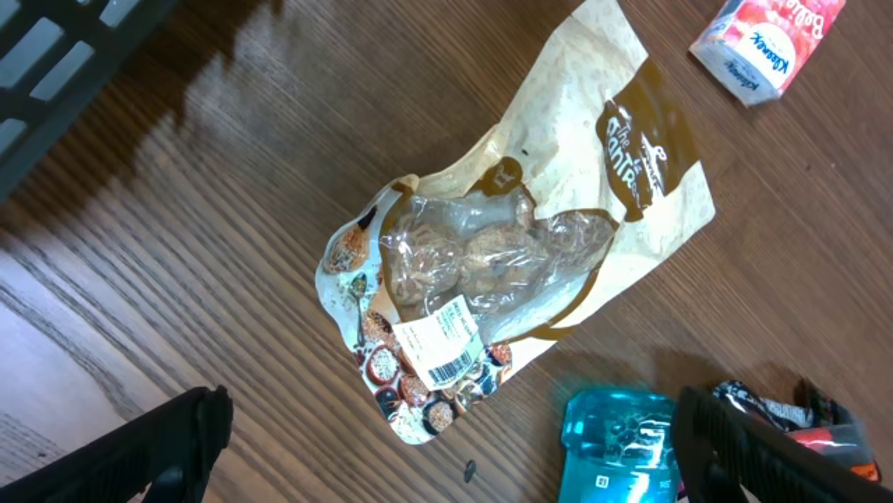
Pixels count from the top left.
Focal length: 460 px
**Does the white barcode sticker measure less than 1 inch in width? Yes or no?**
no

**To bring the snack bag at (x=494, y=246) over to the white barcode sticker, does the robot need to move it down or up in the image?**
down

